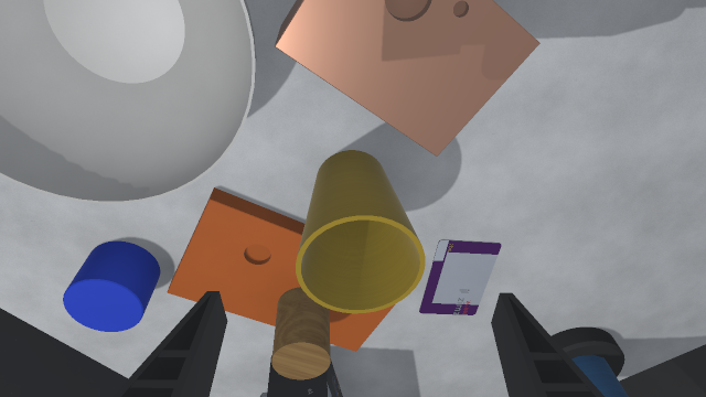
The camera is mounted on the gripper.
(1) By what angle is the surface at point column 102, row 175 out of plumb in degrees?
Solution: 23
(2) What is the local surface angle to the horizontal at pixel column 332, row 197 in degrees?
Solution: 83
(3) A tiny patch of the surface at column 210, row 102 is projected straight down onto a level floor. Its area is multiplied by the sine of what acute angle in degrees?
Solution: 44
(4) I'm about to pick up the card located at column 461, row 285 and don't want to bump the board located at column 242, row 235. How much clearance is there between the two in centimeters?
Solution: 1.6
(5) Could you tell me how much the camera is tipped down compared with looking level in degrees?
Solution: 57
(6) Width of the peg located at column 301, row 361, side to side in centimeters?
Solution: 4.3
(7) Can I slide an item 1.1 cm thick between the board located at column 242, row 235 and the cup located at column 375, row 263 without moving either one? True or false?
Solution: True
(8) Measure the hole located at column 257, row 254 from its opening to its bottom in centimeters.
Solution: 0.5
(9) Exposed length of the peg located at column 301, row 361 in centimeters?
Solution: 5.5
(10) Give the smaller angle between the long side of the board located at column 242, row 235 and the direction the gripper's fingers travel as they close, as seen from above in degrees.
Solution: 29
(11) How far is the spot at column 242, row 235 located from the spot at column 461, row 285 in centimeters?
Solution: 19.5
